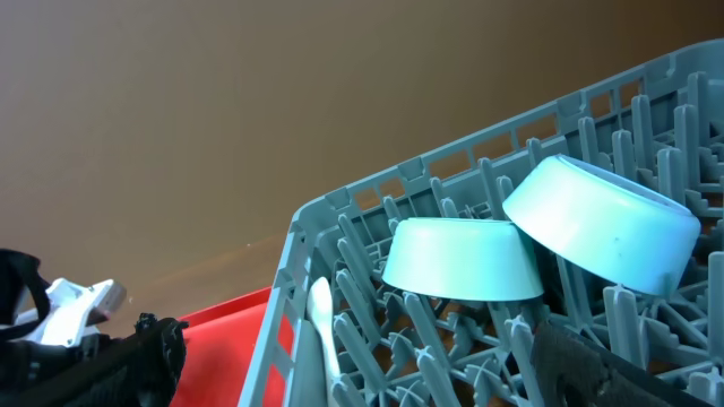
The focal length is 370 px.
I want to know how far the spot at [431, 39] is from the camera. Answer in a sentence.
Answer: Its depth is about 52.0cm.
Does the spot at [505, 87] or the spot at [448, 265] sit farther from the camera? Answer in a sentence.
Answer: It would be the spot at [505, 87].
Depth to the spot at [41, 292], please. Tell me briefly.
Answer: Maybe 34.8cm.
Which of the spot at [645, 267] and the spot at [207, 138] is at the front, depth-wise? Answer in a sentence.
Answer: The closer one is the spot at [645, 267].
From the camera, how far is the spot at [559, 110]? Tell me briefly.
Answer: Approximately 40.4cm.
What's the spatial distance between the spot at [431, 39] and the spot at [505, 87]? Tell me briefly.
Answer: 13.2cm
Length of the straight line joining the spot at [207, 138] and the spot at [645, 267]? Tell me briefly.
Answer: Approximately 57.6cm.
